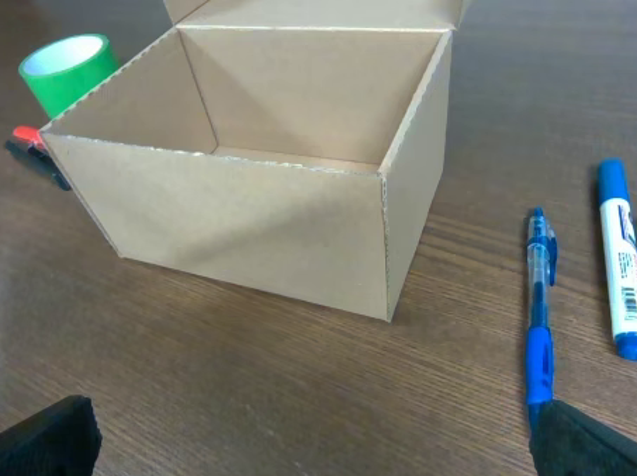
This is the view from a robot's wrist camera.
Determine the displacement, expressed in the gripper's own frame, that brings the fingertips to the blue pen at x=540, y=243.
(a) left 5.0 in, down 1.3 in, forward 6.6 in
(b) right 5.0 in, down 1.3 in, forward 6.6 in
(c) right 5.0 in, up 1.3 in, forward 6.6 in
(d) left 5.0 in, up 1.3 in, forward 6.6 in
b
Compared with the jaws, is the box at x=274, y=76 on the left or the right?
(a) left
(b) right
a
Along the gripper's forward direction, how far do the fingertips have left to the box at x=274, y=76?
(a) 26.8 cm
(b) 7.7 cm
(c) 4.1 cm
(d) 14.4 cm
a
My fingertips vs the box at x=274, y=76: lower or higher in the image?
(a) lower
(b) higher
a
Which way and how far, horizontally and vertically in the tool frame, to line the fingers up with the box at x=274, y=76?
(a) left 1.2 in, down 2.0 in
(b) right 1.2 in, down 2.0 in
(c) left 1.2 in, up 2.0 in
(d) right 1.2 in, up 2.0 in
c
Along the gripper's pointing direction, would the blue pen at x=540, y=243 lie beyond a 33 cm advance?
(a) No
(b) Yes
a
